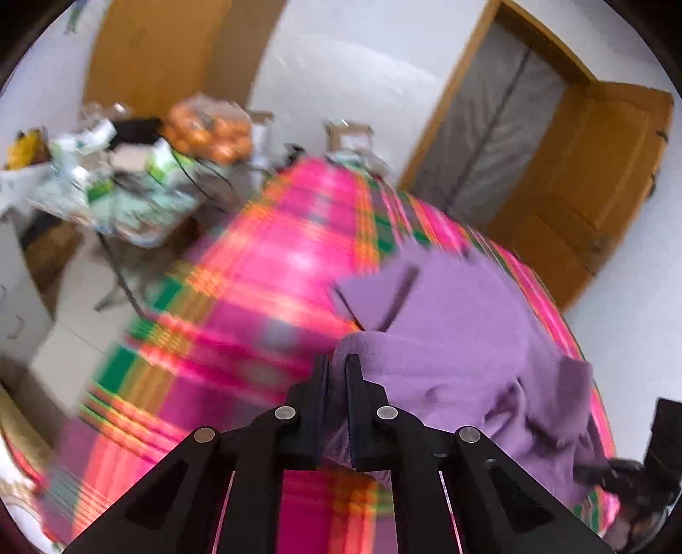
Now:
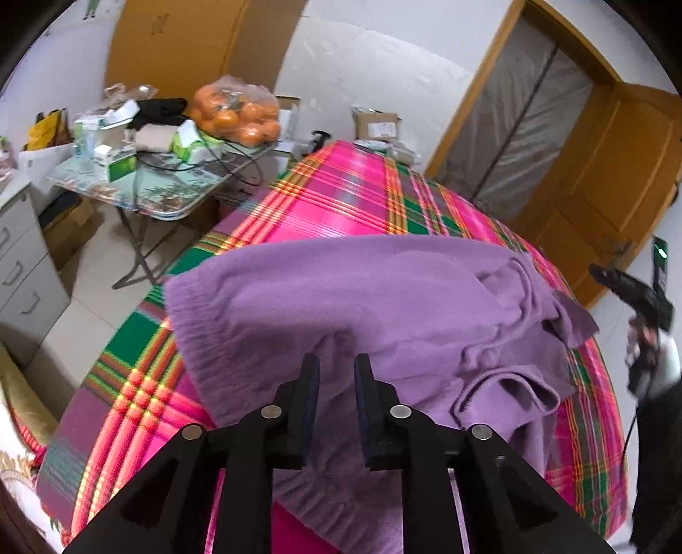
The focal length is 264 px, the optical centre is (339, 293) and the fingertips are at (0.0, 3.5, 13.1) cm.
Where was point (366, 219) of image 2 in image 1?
[337, 241]
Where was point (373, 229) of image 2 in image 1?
[345, 250]
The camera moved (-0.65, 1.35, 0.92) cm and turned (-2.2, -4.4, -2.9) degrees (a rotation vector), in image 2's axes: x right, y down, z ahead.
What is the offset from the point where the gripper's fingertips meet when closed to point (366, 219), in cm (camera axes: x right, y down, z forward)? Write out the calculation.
In image 1: (337, 241)
Lens distortion: too large to triangulate
Depth ~ 31.5 cm
Right of the camera ~ 3.3 cm
Down from the camera ~ -9.1 cm
From the fingertips = (right, down, depth) - fingertips = (3.3, -9.1, 31.5) - (0.0, 3.5, 13.1) = (3.3, -12.6, 18.4) cm
Would the fingertips close on that exact spot? no
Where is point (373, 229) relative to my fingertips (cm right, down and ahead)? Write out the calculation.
In image 1: (345, 250)
Lens distortion: too large to triangulate
Depth ~ 30.5 cm
Right of the camera ~ 4.0 cm
Down from the camera ~ -7.6 cm
From the fingertips = (right, down, depth) - fingertips = (4.0, -7.6, 30.5) - (0.0, 3.5, 13.1) = (4.0, -11.1, 17.4) cm
Would the fingertips close on that exact spot? no
